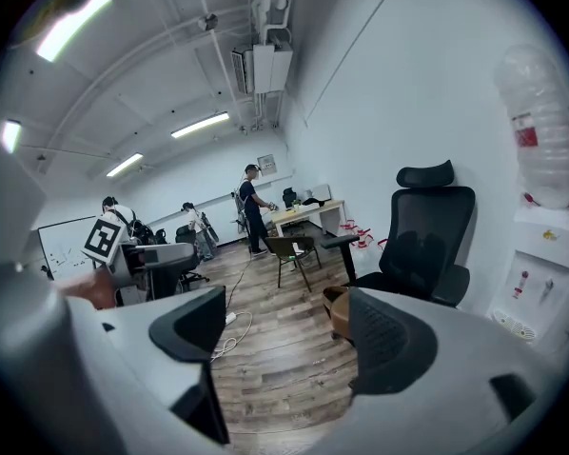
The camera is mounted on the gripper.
1. For this image, determine the depth of the bag at 339,313.
49 centimeters or so.
2. For this image, is the camera closer to the point at 365,333 or not, when compared with the point at 189,177? True or false?
true
3. Guess how far the point at 216,228 is from the lens.
Roughly 398 centimeters from the viewpoint.
